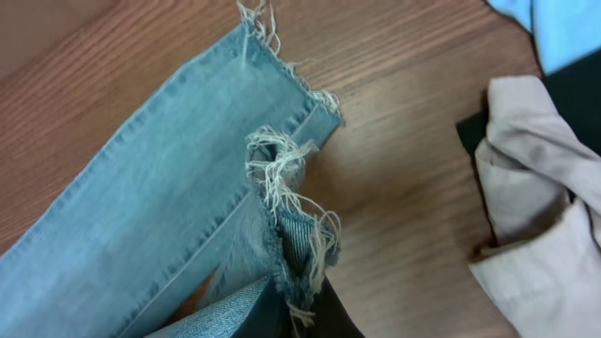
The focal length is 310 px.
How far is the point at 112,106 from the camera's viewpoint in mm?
295

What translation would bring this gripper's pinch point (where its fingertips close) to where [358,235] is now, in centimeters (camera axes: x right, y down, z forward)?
(4.8, 1.8, 14.6)

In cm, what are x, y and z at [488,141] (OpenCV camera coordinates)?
(12.7, -1.8, 20.2)

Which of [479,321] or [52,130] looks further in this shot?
[52,130]

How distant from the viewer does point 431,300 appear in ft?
0.750

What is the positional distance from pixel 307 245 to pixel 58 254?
1.153ft

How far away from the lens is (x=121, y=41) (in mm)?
290

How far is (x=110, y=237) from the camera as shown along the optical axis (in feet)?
0.976

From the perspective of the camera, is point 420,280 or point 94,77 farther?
point 94,77

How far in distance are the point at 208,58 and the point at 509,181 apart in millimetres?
245

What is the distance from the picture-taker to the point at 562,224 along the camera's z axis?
16.0cm

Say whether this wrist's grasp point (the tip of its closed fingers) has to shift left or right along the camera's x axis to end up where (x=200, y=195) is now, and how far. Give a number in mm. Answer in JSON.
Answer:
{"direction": "left", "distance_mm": 85}

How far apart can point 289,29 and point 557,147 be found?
0.200m

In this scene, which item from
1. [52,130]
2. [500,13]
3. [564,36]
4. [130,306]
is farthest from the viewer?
[52,130]

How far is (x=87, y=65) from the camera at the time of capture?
30.1cm

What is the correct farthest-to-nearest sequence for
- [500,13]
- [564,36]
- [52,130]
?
[52,130] → [500,13] → [564,36]

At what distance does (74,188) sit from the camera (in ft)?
1.013

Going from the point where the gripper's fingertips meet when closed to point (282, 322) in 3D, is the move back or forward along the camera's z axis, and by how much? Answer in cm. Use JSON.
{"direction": "back", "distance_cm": 3.5}

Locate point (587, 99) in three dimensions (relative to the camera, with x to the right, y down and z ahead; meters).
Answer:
(0.182, -0.043, 0.190)

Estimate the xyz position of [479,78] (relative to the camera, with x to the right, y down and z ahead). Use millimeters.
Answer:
(129, -64, 215)

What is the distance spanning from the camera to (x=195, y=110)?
26.3 centimetres

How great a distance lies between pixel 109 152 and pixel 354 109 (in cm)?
23.6

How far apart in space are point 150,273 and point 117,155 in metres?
0.117

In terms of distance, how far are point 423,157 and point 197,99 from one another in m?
0.190

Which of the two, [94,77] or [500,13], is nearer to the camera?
[500,13]

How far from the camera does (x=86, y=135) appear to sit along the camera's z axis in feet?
0.998

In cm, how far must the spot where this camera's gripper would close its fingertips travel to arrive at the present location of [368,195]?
15.4
